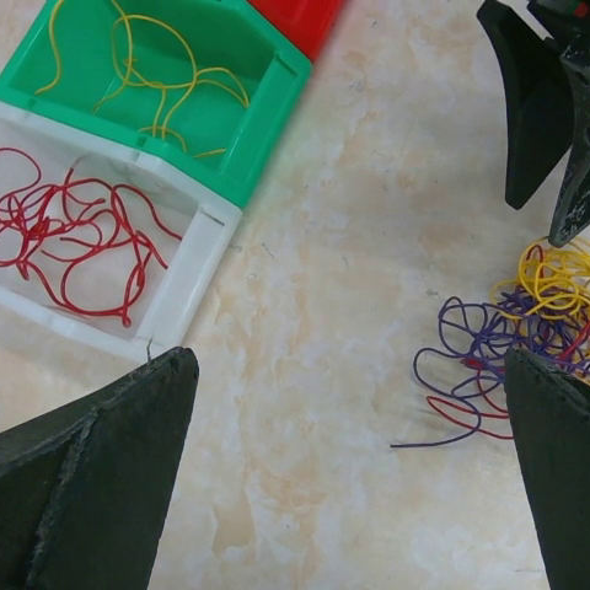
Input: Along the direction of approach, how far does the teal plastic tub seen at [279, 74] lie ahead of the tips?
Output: Roughly 27.6 centimetres ahead of the tips.
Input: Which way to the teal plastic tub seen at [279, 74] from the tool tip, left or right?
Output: Should be left.
